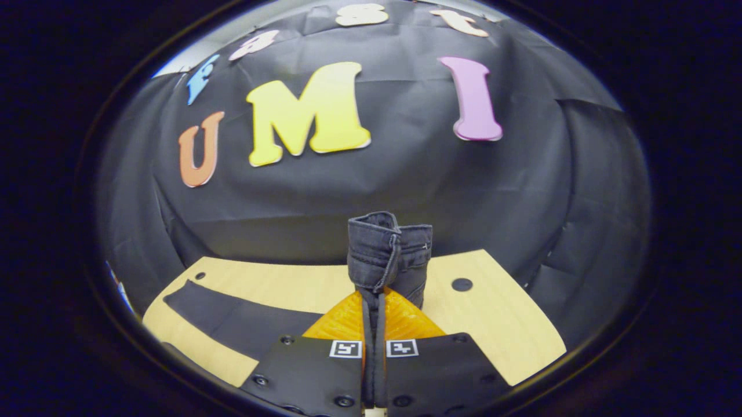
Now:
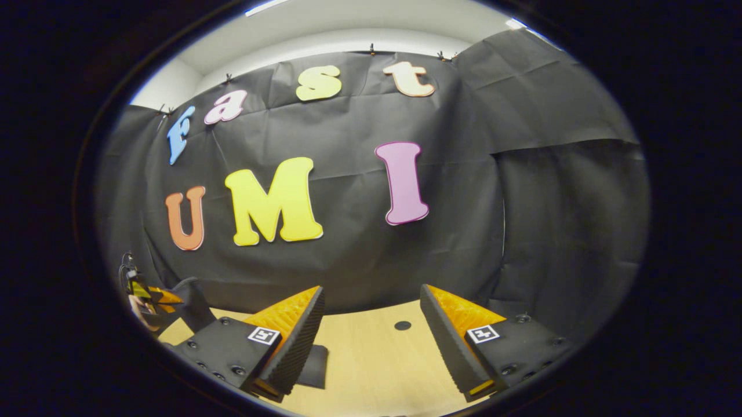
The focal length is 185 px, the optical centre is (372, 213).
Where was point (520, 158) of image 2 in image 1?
[584, 110]
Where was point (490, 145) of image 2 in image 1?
[553, 91]
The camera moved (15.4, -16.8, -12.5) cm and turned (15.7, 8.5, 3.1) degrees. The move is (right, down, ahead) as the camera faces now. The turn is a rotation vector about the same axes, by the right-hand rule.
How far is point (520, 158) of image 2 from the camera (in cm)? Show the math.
Match in image 1: (584, 110)
Lens distortion: too large to triangulate
Estimated depth: about 52.1 cm
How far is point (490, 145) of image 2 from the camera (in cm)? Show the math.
Match in image 1: (553, 91)
Lens distortion: too large to triangulate
Estimated depth: about 61.5 cm
